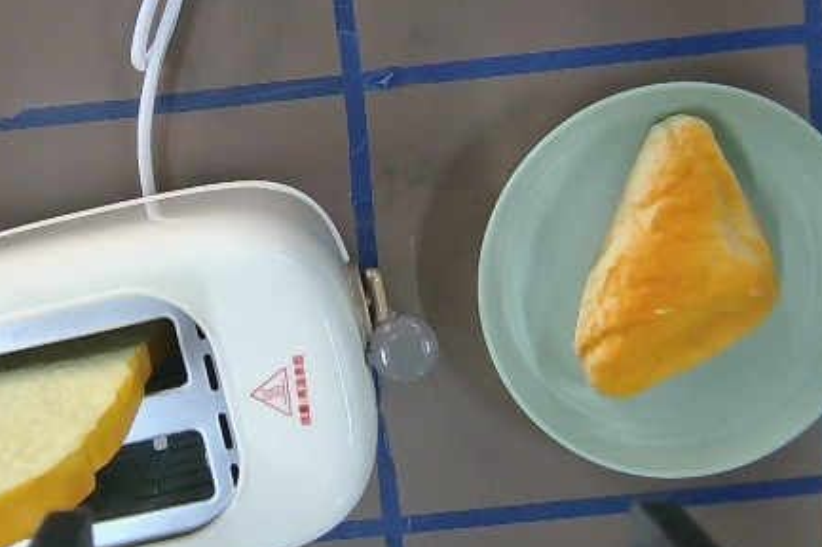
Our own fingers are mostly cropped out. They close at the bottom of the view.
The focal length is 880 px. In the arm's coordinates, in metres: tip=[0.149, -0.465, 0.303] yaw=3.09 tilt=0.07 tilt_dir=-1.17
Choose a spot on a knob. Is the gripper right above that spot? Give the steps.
Knob: at (405, 348)
Going straight down, the gripper lands at: (339, 360)
Gap right in the image ~ 0.024 m
Gap up in the image ~ 0.001 m
Image right, in the arm's axes = (cos(yaw), sin(yaw)) = (cos(3.09), sin(3.09)) = (-0.999, 0.052)
Image up, in the arm's axes = (-sin(yaw), cos(yaw)) = (-0.052, -0.999)
Move = gap right * image right + gap up * image up = 0.024 * (-0.999, 0.052) + 0.001 * (-0.052, -0.999) = (-0.024, 0.000) m
Goal = tip + move = (0.149, -0.465) + (-0.024, 0.000) = (0.125, -0.465) m
Distance to move = sqrt((-0.024)**2 + 0.000**2) = 0.024 m
Lined up (within 0.02 m)? 0.024 >= 0.02, so no
